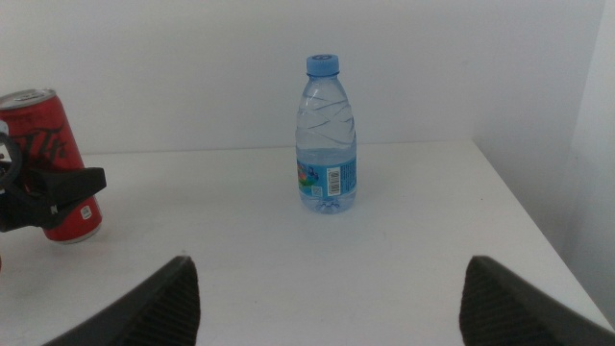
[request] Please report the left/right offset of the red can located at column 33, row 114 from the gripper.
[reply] About 25.0 centimetres to the left, I think.
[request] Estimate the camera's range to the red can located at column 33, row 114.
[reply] It's 38.6 centimetres away.
